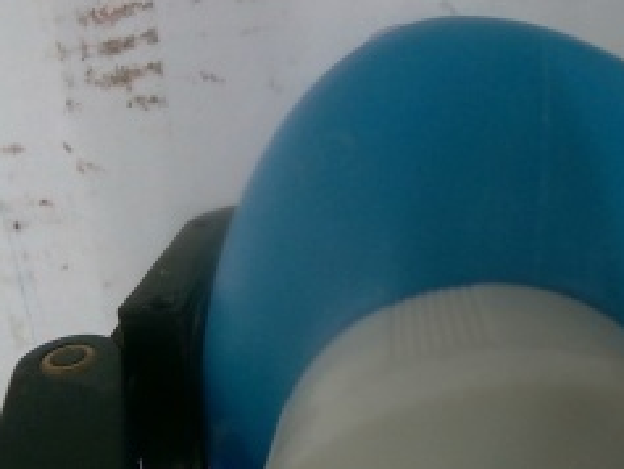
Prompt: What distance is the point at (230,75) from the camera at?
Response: Looks like 8.5 inches.

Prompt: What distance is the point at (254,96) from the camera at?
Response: Looks like 8.5 inches.

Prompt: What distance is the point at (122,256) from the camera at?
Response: Looks like 9.5 inches.

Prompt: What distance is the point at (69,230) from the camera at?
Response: Looks like 9.4 inches.

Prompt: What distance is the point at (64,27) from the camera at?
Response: Looks like 8.5 inches.

